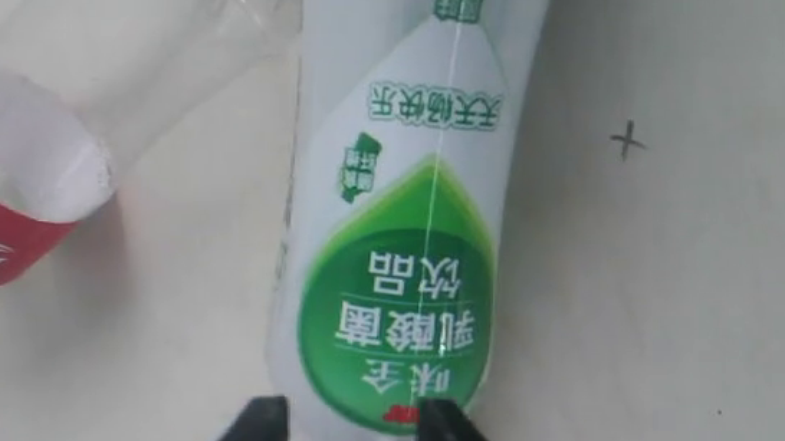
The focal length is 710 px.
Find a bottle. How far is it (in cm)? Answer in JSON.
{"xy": [421, 35], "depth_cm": 15.4}
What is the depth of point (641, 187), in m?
0.196
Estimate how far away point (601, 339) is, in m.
0.209
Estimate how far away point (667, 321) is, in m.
0.201
